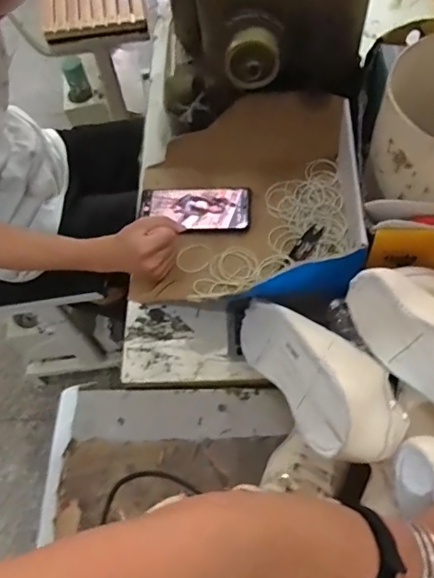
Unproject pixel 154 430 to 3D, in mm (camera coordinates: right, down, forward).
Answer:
(-79, 177, 599)

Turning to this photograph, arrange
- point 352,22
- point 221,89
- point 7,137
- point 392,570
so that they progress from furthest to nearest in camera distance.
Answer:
point 7,137
point 221,89
point 352,22
point 392,570

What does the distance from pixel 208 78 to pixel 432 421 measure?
0.54m

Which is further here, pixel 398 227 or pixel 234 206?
pixel 234 206

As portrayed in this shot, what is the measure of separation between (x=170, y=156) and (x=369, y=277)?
1.355 ft

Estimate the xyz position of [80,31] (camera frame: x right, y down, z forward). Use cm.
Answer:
(-37.7, -70.9, 136.7)

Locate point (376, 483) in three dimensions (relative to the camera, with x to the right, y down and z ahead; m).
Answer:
(0.153, 0.186, 0.452)

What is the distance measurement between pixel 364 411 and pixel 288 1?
1.568 ft

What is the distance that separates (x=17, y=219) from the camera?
0.88 meters

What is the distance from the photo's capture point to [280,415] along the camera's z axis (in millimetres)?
582

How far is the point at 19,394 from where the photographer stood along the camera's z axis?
1.42m

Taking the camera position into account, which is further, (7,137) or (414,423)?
(7,137)

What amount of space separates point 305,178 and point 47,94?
6.516ft

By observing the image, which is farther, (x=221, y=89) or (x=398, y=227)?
(x=221, y=89)

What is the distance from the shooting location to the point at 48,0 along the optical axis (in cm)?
142.4

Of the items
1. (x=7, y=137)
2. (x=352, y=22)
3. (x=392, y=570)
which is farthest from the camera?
(x=7, y=137)

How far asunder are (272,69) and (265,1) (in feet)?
0.24

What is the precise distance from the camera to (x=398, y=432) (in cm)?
42.5

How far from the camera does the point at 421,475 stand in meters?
0.43

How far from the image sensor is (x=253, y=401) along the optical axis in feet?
1.95

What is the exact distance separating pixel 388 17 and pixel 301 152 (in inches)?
16.53

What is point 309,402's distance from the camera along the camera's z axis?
45.0cm

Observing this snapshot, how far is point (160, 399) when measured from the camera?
60.8cm
